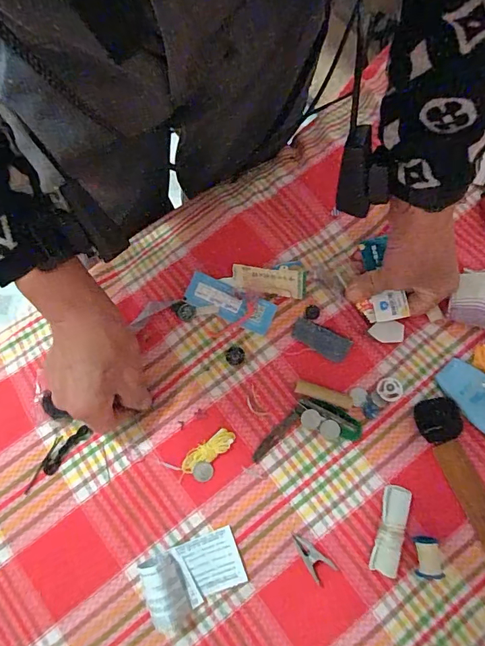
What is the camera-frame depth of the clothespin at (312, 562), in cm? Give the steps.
Opposite edges: (293, 534), (320, 585)
True span across the line of sight ~ 4.9 cm
Apparent span = sqrt((320 - 293)**2 + (585 - 534)**2) = 58 px
Focal length ~ 420 px
Distance = focal length * true span / apparent span = 420 * 4.9 / 58 = 35.5 cm
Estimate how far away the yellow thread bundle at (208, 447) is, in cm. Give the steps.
Opposite edges: (182, 471), (234, 433)
True span across the line of sight ~ 6.0 cm
Apparent span = sqrt((234 - 182)**2 + (471 - 433)**2) = 64 px
Distance = focal length * true span / apparent span = 420 * 6.0 / 64 = 39.4 cm
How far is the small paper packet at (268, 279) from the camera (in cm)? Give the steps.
Opposite edges: (232, 279), (304, 284)
True span across the line of sight ~ 7.3 cm
Apparent span = sqrt((304 - 232)**2 + (284 - 279)**2) = 72 px
Distance = focal length * true span / apparent span = 420 * 7.3 / 72 = 42.6 cm
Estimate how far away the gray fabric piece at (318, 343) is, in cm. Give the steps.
Opposite edges: (292, 326), (348, 354)
True span across the line of sight ~ 6.2 cm
Apparent span = sqrt((348 - 292)**2 + (354 - 326)**2) = 63 px
Distance = focal length * true span / apparent span = 420 * 6.2 / 63 = 41.3 cm
